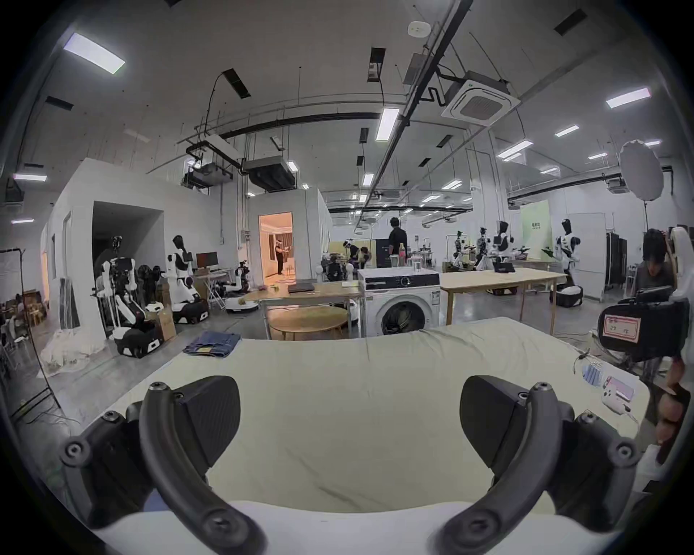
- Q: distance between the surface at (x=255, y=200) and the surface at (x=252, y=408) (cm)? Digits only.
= 668.8
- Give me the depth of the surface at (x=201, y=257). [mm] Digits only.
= 4258
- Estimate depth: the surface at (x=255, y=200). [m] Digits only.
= 5.918
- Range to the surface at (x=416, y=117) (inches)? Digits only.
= 189.2
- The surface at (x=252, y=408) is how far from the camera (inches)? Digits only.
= 20.6
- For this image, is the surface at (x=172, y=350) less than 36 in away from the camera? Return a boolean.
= False
